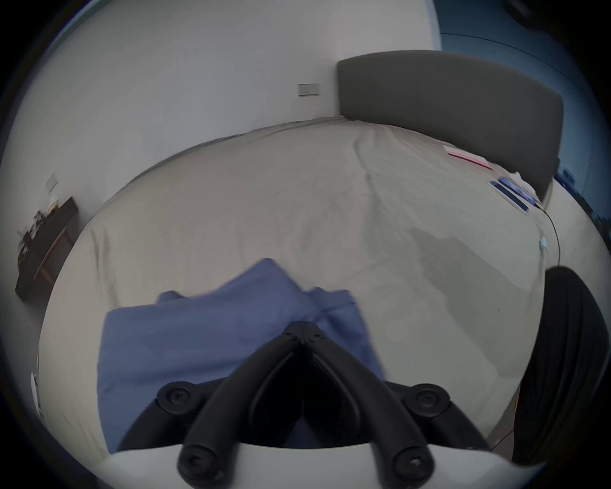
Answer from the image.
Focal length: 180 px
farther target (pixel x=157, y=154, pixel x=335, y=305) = pixel x=157, y=154
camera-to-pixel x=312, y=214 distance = 252 mm
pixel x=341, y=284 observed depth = 167 mm
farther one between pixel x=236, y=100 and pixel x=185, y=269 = pixel x=236, y=100
